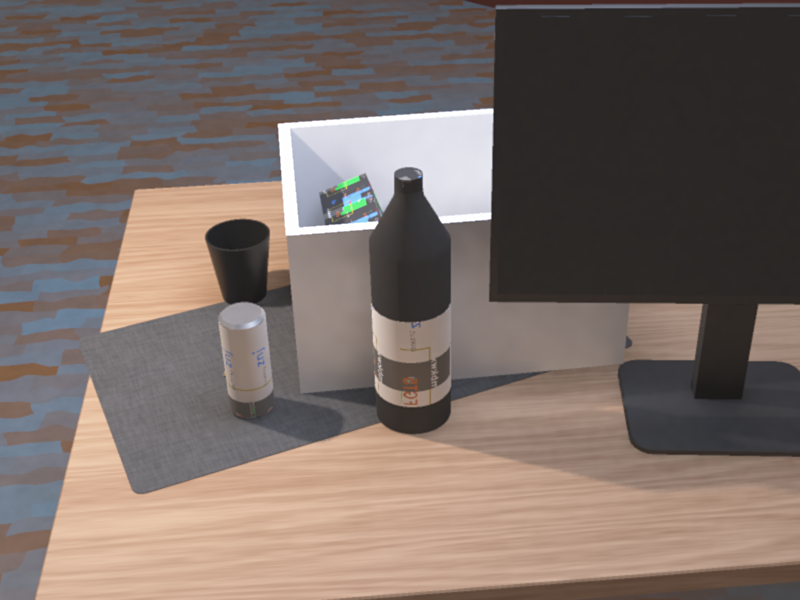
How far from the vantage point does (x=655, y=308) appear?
4.950 ft

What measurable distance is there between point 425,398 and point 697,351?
0.32m

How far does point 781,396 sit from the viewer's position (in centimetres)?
132.9

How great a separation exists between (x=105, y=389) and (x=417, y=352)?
0.41 meters

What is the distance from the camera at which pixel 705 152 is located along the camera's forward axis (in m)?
1.15

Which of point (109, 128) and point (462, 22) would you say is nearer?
point (109, 128)

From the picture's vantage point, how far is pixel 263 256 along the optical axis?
1504mm

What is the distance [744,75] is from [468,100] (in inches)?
120.36

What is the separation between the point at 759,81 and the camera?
1102 millimetres

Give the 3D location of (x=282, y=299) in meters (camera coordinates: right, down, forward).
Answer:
(-0.160, -0.001, 1.547)

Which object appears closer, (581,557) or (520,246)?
(581,557)

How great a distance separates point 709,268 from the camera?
1.22 m

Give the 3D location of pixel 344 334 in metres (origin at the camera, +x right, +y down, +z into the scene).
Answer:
(-0.065, 0.041, 1.331)

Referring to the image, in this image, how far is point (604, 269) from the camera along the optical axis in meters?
1.23

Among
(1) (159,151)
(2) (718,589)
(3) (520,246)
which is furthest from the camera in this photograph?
(1) (159,151)

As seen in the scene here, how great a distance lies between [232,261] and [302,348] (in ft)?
0.70

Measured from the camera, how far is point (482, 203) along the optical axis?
62.46 inches

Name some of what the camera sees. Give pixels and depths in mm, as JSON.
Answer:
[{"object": "bottle", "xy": [411, 310], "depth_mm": 1208}]
